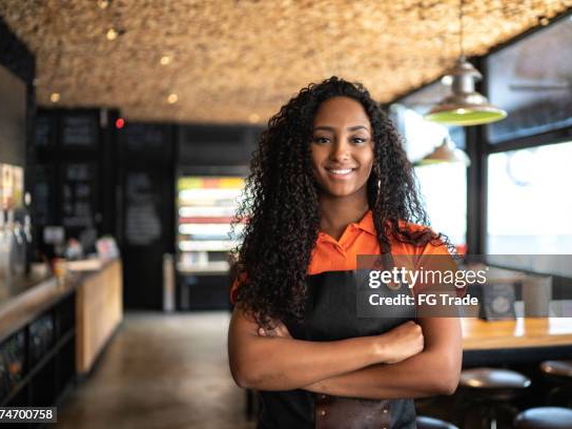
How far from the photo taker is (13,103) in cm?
505

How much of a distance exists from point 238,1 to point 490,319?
2581mm

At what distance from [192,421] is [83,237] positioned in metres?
3.61

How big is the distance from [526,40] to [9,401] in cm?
452

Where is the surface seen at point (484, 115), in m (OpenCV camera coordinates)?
(1.08, -0.54, 3.34)

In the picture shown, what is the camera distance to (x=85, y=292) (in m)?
5.47

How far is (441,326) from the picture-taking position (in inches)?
51.6

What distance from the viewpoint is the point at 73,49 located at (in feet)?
17.5

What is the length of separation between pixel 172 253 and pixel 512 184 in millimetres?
5418

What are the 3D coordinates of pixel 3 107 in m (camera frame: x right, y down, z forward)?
(-2.16, -0.82, 4.78)

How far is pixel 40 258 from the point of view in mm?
5912

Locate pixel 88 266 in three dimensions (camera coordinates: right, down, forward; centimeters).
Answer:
(-200, 53, 633)

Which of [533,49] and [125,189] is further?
[125,189]

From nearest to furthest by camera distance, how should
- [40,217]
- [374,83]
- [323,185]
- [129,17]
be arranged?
[323,185] → [129,17] → [374,83] → [40,217]

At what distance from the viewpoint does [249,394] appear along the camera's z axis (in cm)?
445

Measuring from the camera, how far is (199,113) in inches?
340

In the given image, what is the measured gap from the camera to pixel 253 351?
4.22 feet

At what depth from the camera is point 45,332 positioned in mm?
4371

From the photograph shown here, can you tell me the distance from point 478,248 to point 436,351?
15.4 ft

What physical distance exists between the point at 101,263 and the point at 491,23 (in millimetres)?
4573

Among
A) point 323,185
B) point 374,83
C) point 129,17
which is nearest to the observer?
point 323,185

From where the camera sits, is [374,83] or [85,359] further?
[374,83]

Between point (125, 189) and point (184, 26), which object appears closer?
point (184, 26)
